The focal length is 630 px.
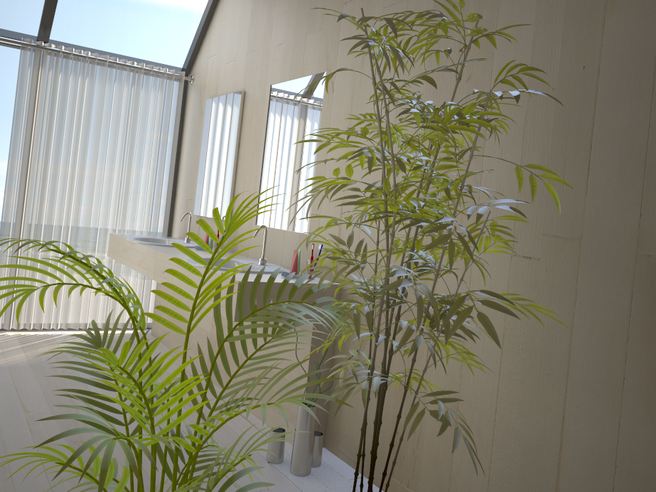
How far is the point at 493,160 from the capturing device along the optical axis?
7.30 ft

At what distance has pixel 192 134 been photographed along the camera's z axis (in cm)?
494

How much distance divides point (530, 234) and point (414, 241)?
49 centimetres

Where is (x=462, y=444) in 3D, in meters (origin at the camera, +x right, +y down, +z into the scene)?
(0.48, 0.70, 2.29)

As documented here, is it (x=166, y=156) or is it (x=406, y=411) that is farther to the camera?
(x=166, y=156)

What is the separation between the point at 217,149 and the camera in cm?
441

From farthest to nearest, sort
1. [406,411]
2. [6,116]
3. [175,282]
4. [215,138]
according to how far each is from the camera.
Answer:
[6,116], [215,138], [175,282], [406,411]

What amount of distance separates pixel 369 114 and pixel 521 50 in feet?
2.33

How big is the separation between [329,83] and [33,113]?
245 cm

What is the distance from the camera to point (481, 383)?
2.23 metres

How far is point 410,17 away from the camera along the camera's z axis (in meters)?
2.67

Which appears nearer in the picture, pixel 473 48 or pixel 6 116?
pixel 473 48

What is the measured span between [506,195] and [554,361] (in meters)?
0.57

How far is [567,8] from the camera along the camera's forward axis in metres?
1.98

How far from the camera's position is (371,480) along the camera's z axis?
1.85 m

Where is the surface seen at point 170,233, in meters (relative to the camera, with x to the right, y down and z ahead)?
(-1.30, -0.10, 5.19)

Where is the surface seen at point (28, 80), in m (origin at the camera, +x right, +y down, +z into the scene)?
(-2.13, -1.18, 4.43)

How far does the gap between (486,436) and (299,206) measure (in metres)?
1.65

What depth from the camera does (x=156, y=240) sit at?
4550mm

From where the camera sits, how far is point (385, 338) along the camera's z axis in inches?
70.8

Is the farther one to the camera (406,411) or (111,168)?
(111,168)

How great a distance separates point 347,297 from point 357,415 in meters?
0.52

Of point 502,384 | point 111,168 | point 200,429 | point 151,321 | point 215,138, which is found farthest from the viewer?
point 151,321
